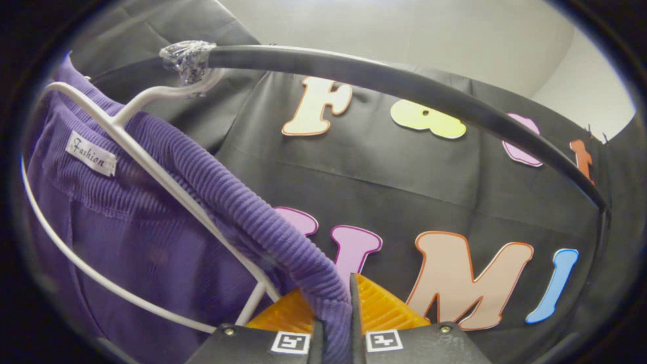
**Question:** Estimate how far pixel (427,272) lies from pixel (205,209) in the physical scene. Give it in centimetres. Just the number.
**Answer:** 43.9

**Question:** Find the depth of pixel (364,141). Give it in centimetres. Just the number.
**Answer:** 56.8

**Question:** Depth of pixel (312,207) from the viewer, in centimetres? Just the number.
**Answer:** 52.4

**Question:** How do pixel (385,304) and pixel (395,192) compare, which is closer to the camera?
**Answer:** pixel (385,304)

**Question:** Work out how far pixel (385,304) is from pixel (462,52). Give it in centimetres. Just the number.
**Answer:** 161.8

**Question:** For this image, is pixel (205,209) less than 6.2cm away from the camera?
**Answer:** no

